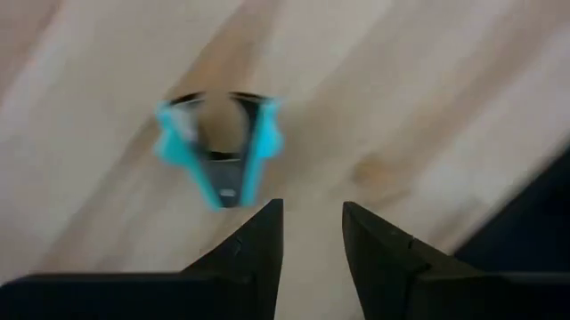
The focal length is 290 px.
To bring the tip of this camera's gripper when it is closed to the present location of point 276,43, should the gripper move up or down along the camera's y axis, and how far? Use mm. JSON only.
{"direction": "up", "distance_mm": 73}

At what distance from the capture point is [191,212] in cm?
15.2

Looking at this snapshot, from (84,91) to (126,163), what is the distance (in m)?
0.035

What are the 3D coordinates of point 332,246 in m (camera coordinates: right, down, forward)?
(0.029, 0.053, 0.184)

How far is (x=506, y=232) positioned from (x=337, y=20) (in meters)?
0.208

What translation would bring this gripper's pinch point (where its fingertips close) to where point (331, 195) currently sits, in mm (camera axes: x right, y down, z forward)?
(16, 0, 58)

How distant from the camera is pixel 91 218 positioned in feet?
0.458

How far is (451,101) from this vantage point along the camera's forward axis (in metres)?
0.161

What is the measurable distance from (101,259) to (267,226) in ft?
0.387

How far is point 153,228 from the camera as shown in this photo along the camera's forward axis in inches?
5.89

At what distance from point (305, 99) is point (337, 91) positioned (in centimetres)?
1.6

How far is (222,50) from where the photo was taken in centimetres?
12.5

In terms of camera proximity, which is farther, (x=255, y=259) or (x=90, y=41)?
(x=90, y=41)

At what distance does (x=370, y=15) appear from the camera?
0.435ft

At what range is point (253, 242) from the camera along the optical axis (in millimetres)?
72

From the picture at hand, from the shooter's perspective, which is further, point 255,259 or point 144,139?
point 144,139

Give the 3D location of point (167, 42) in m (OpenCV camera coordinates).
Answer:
(-0.050, -0.050, 0.119)

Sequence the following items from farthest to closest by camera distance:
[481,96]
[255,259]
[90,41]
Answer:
[481,96] > [90,41] > [255,259]

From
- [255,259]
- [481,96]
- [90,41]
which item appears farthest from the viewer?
[481,96]

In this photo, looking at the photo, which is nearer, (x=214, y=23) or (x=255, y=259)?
(x=255, y=259)

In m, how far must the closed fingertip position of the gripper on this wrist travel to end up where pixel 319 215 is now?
0.064

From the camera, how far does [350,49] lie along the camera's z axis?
0.137 metres

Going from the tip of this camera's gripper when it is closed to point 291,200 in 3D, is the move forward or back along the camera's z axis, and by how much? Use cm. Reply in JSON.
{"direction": "forward", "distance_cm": 5.4}

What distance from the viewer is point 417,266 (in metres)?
0.060

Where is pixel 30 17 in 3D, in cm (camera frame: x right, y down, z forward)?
(-9.5, -5.4, 10.5)

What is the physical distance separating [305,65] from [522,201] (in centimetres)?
19.6
